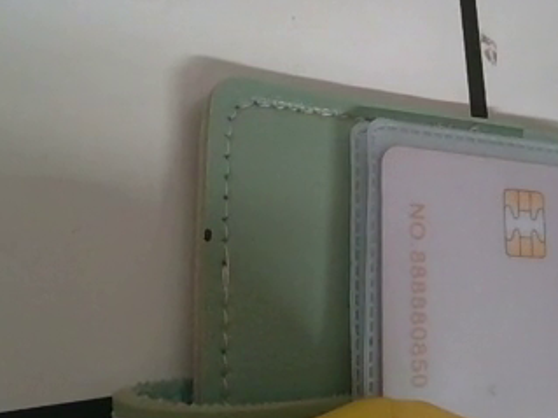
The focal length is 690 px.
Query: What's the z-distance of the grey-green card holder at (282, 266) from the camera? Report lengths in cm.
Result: 10.2 centimeters
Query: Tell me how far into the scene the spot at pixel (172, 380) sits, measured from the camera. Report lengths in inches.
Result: 3.8 inches
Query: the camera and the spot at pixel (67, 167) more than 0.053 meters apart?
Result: Yes
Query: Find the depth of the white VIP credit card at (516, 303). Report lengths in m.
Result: 0.109 meters
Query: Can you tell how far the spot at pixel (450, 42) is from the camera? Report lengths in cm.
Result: 12.3 centimeters
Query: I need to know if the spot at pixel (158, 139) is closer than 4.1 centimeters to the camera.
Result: No
